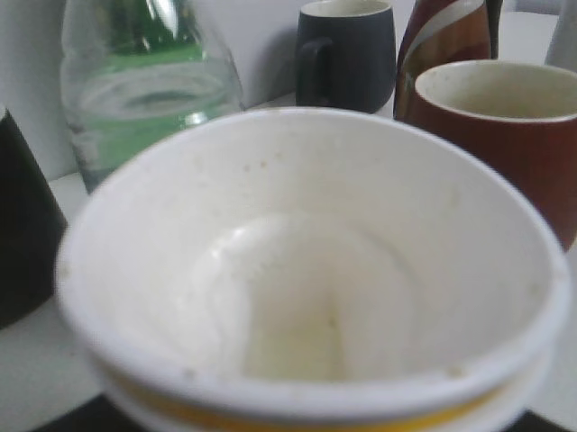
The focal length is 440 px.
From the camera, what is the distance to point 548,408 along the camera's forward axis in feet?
0.52

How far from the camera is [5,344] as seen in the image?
0.665ft

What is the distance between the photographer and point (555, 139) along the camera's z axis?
0.554 feet

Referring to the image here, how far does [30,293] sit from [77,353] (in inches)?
1.72

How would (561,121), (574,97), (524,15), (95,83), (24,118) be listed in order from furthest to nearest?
(524,15) → (24,118) → (574,97) → (561,121) → (95,83)

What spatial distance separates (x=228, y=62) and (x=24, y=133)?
17.2cm

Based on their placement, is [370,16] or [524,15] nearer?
[370,16]

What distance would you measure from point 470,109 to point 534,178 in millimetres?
67

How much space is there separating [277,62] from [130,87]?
32.1 cm

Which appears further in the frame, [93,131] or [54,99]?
[54,99]

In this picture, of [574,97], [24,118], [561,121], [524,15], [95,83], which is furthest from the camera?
[524,15]

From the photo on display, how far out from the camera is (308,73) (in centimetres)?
34.8

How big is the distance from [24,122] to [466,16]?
0.29 m

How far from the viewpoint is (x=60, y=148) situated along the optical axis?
1.071ft

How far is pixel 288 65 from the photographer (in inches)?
17.31

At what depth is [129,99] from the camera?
0.13 meters

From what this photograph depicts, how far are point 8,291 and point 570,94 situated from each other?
27.3cm

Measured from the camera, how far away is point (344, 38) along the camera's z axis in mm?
341

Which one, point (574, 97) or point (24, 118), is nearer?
point (574, 97)

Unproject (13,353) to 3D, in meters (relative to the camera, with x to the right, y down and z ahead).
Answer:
(-0.122, 0.068, 0.198)

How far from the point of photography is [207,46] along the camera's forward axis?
1.230ft

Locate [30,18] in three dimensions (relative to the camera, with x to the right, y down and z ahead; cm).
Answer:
(-16.5, -11.7, 28.6)

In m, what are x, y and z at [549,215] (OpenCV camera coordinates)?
(0.109, 0.006, 0.187)
